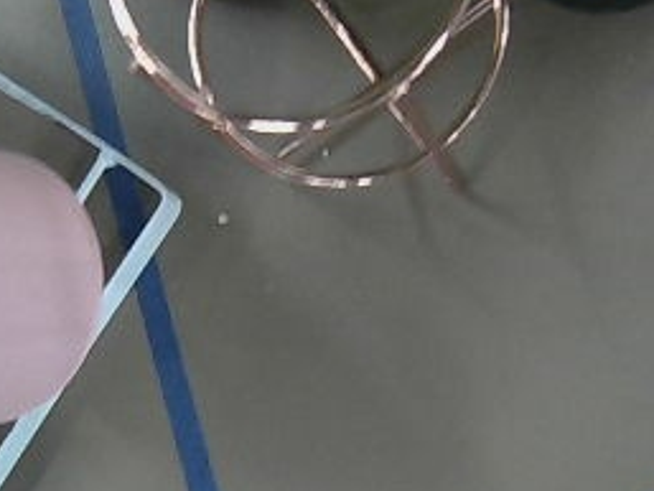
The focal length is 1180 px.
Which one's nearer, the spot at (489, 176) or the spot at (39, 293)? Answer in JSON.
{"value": "spot at (39, 293)"}

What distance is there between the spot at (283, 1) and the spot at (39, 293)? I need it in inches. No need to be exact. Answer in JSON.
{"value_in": 6}

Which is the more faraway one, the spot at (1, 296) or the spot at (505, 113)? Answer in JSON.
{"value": "spot at (505, 113)"}

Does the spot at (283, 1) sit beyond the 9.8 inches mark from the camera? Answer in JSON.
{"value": true}

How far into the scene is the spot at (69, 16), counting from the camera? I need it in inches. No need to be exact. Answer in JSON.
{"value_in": 16}

